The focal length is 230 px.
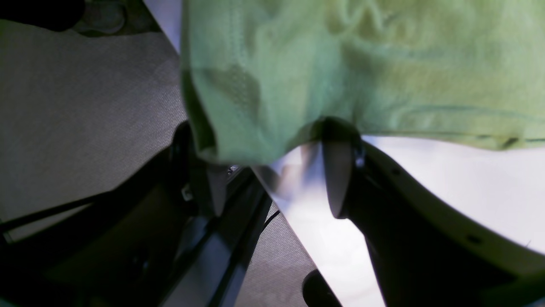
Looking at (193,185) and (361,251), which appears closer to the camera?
(193,185)

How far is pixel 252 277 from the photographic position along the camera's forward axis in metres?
1.005

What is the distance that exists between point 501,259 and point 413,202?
0.020 meters

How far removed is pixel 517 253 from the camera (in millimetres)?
46

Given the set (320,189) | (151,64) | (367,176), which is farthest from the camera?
(151,64)

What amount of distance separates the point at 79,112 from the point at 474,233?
1.267 metres

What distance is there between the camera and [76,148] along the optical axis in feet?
3.308

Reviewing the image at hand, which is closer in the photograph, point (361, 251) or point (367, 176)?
point (367, 176)

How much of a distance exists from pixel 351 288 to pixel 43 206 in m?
1.509

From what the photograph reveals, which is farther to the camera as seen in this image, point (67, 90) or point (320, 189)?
point (67, 90)

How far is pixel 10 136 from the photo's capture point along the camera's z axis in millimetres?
1041

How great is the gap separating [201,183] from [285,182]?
0.186 feet

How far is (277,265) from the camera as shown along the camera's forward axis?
98.0cm

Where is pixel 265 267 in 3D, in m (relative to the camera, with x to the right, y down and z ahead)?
(-0.032, 0.479, 0.988)

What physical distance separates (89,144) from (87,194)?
0.793 ft

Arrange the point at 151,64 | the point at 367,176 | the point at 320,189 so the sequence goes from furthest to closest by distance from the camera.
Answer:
the point at 151,64
the point at 320,189
the point at 367,176

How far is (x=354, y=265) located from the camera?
0.461ft

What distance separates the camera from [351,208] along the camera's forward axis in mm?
88

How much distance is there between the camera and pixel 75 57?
919mm

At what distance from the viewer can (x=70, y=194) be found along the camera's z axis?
106.8 cm

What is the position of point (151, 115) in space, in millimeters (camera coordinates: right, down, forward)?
(-489, -154, 934)

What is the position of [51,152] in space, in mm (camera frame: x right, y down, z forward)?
(-989, -4, 1030)

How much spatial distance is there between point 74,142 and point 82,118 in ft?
0.401
